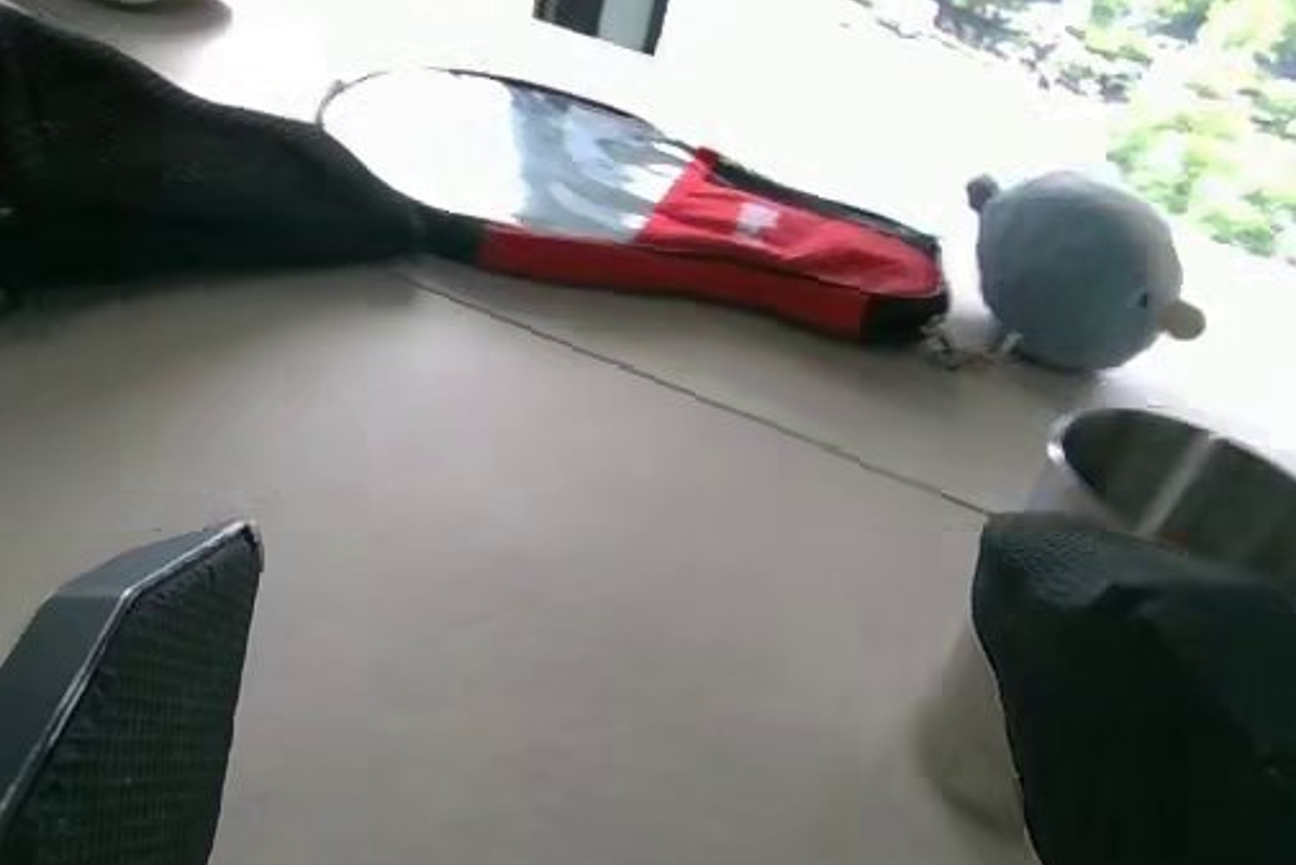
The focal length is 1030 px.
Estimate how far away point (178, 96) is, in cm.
29.9
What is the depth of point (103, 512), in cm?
23.9
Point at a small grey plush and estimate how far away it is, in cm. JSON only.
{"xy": [1076, 270], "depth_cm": 37.7}
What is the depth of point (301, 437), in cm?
27.6
